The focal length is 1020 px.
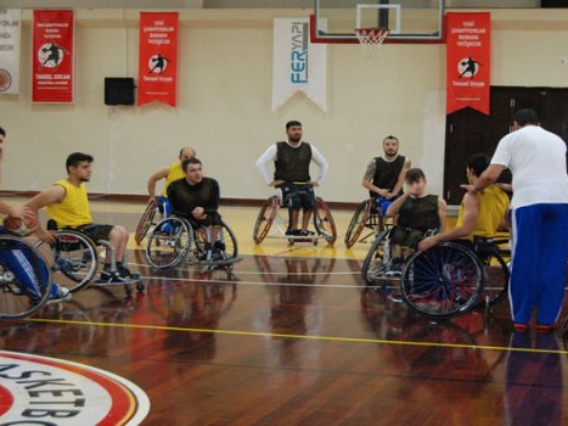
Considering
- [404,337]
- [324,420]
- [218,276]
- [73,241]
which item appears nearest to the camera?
[324,420]

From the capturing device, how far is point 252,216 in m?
14.5

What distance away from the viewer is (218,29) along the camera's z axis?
16357 mm

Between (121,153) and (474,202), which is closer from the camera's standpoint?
(474,202)

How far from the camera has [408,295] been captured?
20.3 feet

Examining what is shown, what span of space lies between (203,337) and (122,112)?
1171 cm

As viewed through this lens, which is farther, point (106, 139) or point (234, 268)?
point (106, 139)

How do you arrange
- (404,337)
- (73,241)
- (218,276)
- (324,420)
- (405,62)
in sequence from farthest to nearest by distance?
(405,62) → (218,276) → (73,241) → (404,337) → (324,420)

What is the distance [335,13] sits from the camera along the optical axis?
12551 millimetres

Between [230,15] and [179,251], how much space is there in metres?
8.48

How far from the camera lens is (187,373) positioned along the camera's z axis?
4.64m

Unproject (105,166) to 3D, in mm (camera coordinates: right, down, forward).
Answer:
(-2967, -777, 16996)

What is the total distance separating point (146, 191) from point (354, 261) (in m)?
8.09

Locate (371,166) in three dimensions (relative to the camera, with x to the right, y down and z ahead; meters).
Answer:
(0.88, -0.47, 10.26)

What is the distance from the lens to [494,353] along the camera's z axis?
16.9ft

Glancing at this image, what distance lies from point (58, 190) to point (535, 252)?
3101 mm

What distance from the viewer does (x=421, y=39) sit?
1221 cm

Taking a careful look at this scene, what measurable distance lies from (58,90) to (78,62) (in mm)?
566

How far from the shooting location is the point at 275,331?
573 centimetres

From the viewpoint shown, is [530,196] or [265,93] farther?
[265,93]

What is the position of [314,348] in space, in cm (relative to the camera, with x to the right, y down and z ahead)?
(16, 70, 526)

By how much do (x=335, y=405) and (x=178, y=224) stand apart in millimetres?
4391

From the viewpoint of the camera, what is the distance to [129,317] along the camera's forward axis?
612 centimetres
